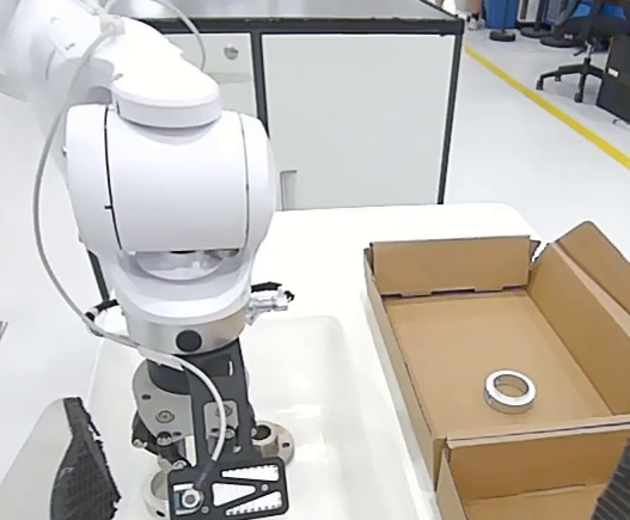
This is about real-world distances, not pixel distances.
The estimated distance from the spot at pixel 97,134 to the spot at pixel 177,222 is 54 mm.
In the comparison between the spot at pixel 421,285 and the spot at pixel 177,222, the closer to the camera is the spot at pixel 177,222.
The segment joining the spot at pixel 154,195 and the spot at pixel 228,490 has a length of 166 mm.
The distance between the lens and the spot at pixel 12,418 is 1449 mm.
